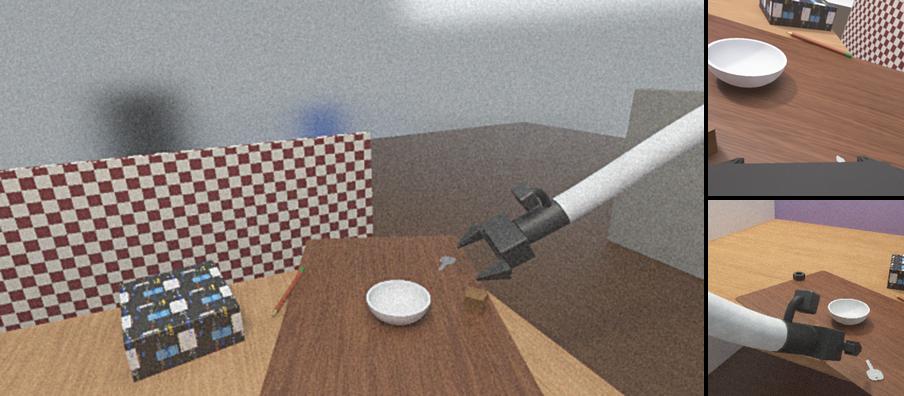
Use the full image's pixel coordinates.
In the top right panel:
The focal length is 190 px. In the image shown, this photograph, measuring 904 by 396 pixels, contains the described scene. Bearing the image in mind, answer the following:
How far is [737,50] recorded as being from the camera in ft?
0.860

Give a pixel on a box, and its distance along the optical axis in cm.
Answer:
[799,13], 43.4 cm

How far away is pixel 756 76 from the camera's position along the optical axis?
19.8 cm

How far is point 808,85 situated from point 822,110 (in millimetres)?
51

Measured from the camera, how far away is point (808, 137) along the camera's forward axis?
18.8 cm

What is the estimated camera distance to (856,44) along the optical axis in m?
0.972

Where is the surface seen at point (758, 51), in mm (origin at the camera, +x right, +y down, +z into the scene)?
(-68, -67, 270)

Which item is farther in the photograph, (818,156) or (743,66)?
(743,66)

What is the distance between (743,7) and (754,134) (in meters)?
0.422

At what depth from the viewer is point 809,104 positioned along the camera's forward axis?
0.229 m

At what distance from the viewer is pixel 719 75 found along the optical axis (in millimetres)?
200

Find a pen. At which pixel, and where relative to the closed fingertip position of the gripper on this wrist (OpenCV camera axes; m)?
[820,44], offset (0.034, -0.152, 0.256)

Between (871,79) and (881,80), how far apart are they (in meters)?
0.021

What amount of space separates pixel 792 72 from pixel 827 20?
0.257 metres

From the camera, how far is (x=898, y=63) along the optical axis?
0.671m

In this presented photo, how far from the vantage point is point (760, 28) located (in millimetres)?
397

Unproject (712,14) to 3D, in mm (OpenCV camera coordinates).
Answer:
(-196, -176, 401)

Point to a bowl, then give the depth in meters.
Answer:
(744,62), 0.265 meters
